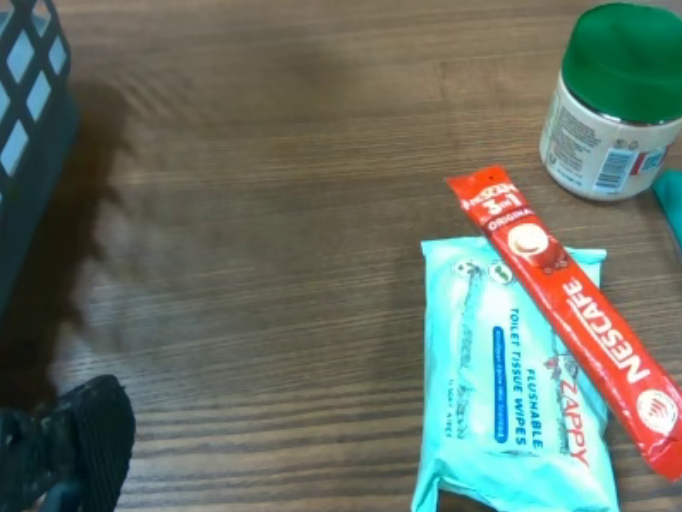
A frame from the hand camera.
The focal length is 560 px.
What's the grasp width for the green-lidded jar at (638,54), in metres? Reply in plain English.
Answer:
The physical width of the green-lidded jar at (638,54) comes out to 0.061 m.
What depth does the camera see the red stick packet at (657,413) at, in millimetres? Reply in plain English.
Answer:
Looking through the camera, the red stick packet at (657,413) is about 199 mm away.
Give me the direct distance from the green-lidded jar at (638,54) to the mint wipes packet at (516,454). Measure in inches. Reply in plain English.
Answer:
The mint wipes packet at (516,454) lies at a distance from the green-lidded jar at (638,54) of about 7.1 in.
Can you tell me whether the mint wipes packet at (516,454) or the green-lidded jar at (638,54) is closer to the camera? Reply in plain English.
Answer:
Of the mint wipes packet at (516,454) and the green-lidded jar at (638,54), the lower depth value goes to the mint wipes packet.
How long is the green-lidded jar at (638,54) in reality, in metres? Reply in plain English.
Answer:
Judging from the image, the green-lidded jar at (638,54) is about 0.099 m long.
